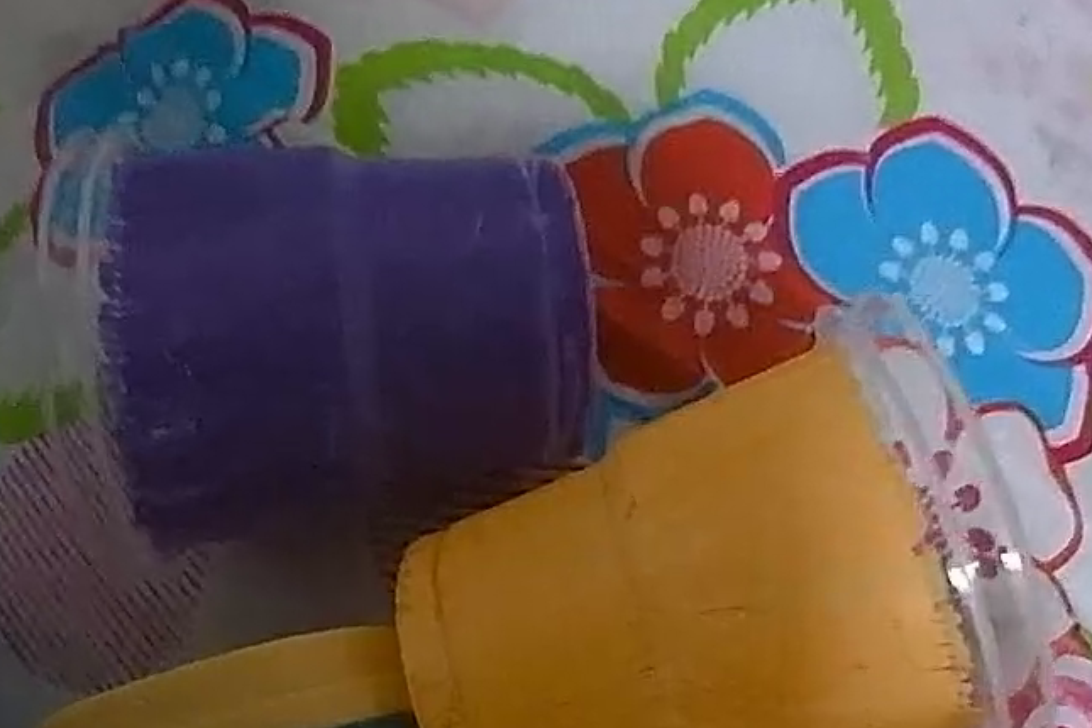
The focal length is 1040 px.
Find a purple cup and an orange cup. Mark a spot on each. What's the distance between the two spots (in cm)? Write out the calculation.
Purple cup: at (330, 336), depth ≈ 14.2 cm
Orange cup: at (772, 603), depth ≈ 12.6 cm
Offset across the image ≈ 6.9 cm
Depth offset = 14.2 − 12.6 = 1.6 cm
Straight-line distance = √(offset across the image² + depth offset²) = √(6.9² + 1.6²) = 7.1 cm
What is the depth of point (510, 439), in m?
0.16
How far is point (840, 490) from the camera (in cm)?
12.5
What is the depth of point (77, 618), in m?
0.19
